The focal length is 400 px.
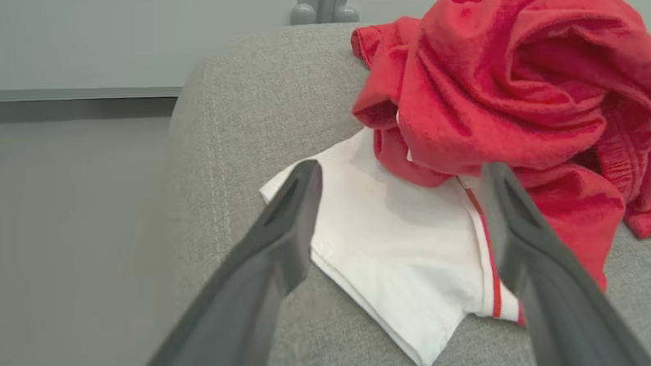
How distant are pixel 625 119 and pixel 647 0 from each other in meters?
0.861

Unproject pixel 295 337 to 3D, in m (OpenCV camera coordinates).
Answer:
(-0.012, 0.069, 0.192)

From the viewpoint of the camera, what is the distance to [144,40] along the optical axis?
0.612 metres

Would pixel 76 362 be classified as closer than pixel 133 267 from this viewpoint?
Yes

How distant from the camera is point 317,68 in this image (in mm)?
310

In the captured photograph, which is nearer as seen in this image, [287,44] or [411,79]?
[411,79]

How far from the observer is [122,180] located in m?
0.649

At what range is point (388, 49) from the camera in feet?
0.724

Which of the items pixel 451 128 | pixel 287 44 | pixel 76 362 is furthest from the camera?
pixel 76 362

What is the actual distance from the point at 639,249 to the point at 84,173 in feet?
2.271

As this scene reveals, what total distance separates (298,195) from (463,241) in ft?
0.413

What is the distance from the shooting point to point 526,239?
76 millimetres

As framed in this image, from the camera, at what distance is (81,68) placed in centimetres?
62.7

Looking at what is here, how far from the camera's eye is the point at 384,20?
2.165 ft

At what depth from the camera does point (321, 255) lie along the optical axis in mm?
207

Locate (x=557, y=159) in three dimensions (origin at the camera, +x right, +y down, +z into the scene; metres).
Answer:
(0.100, -0.010, 0.161)

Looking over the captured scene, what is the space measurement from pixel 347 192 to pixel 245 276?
0.153 metres

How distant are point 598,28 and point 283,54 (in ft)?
0.780

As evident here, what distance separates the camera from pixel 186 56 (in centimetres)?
64.5

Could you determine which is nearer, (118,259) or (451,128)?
(451,128)

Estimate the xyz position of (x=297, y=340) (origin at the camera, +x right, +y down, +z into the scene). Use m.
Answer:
(-0.012, 0.070, 0.192)

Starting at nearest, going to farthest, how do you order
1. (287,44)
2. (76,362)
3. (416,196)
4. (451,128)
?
(451,128) < (416,196) < (287,44) < (76,362)

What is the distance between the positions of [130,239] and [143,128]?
0.711ft
